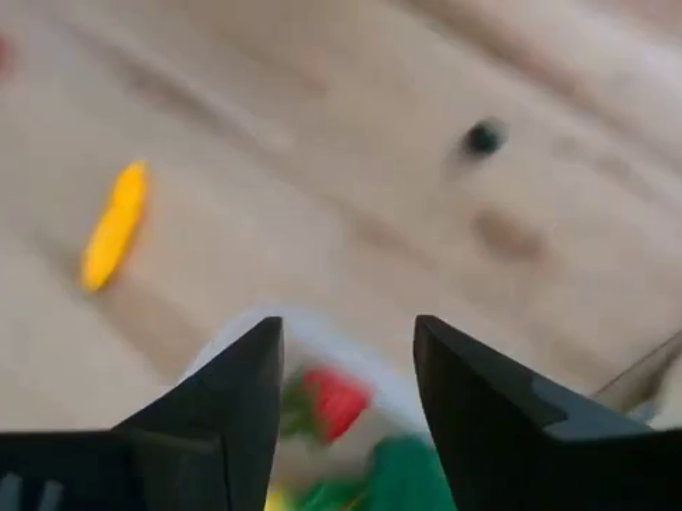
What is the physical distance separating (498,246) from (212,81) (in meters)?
0.16

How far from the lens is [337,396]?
21.6 cm

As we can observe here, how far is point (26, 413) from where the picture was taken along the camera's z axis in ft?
0.75

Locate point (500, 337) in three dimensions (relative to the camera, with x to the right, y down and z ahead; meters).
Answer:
(0.073, 0.038, 0.217)

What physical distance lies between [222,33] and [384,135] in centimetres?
9.5

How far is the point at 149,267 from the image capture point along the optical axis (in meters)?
0.23

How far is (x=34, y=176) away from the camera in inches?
9.04

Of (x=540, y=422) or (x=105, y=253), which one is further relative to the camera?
(x=105, y=253)

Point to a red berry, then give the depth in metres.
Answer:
[334,402], 0.215 metres

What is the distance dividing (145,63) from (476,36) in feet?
0.53

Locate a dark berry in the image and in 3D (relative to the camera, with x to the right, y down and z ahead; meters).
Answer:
[483, 136], at (0.063, -0.053, 0.211)

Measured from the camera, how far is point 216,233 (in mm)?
224

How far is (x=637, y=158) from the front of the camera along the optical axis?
0.21m

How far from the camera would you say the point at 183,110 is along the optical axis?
22.5 cm

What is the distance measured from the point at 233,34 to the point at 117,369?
0.582ft

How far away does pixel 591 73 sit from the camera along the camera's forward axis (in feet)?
0.70

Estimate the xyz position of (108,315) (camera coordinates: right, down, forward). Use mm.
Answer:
(-118, 31, 227)
